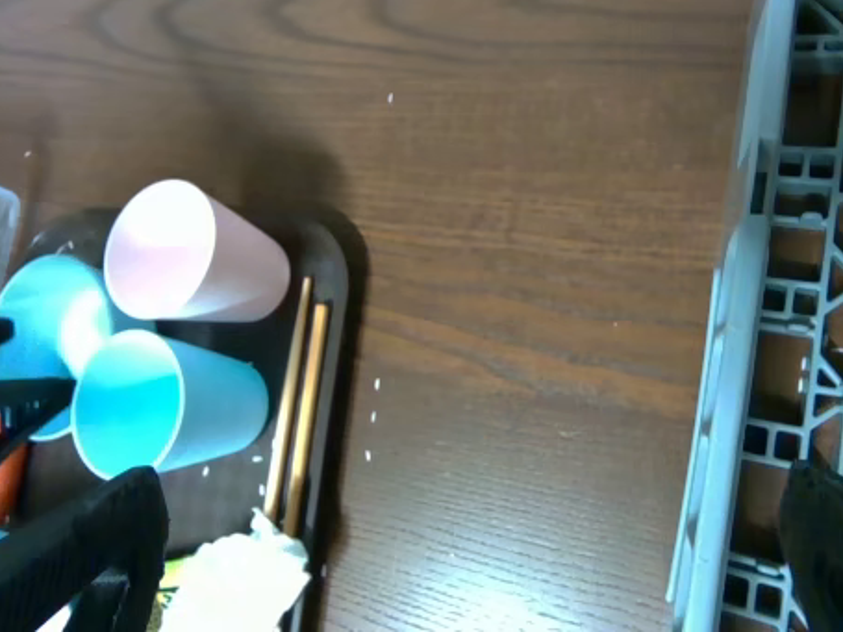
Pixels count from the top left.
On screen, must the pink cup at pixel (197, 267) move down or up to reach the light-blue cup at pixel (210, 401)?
down
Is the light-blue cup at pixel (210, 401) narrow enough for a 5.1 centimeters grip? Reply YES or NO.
NO.
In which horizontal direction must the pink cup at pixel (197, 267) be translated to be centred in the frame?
right
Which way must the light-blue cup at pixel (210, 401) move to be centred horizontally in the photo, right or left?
right
